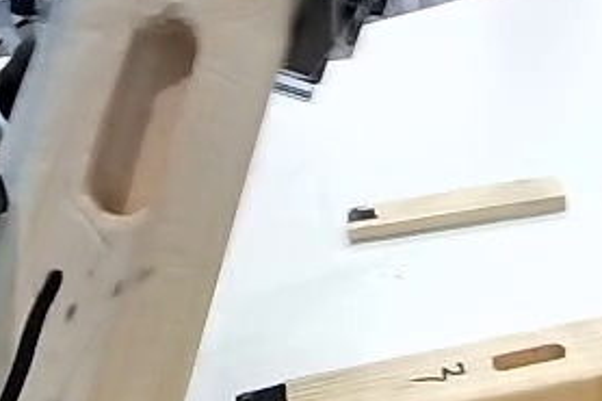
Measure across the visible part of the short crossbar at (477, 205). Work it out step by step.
Physical size ≈ 13.3 cm
Edge pixels: (348, 225), (564, 193)
Apparent size = √((564 - 348)² + (225 - 193)²) = 218 px
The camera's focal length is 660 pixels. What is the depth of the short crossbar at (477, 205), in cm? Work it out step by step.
Distance = focal length × physical size / apparent size = 660 × 13.3 / 218 = 40.3 cm
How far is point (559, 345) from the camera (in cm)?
27.8
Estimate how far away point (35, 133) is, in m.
0.109
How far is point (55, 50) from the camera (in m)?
0.113
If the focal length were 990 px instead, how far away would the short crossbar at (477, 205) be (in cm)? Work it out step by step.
Distance = focal length × physical size / apparent size = 990 × 13.3 / 218 = 60.4 cm
